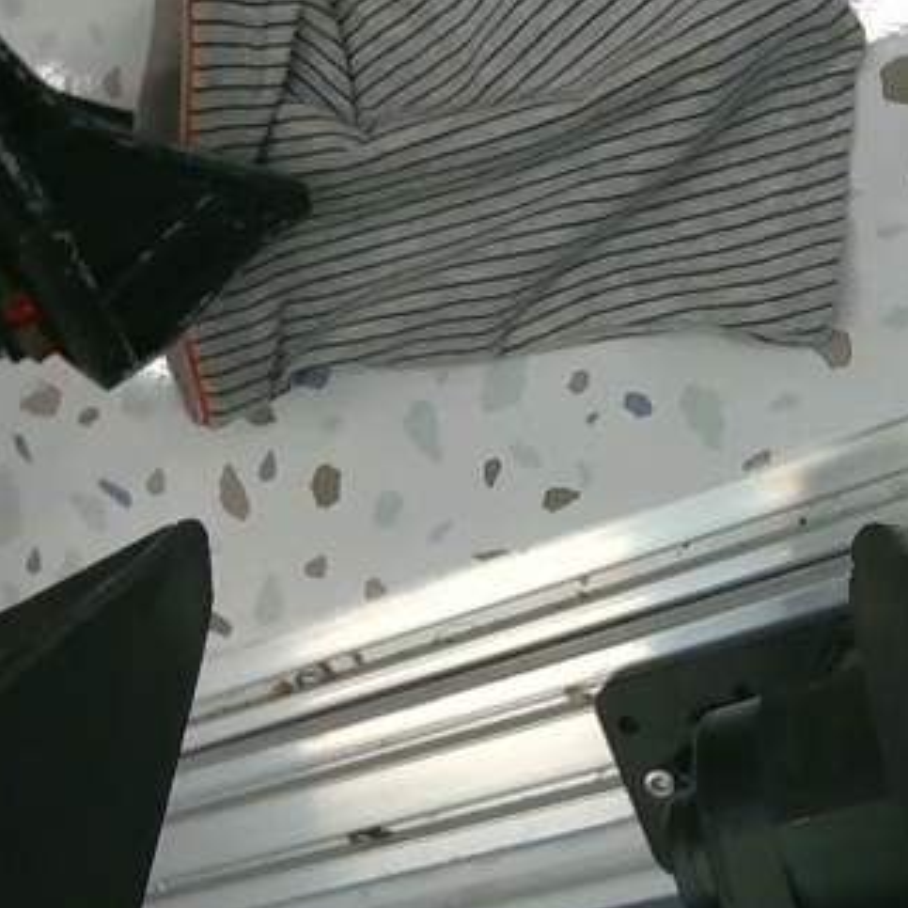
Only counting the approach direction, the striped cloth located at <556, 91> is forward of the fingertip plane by 8.1 in.
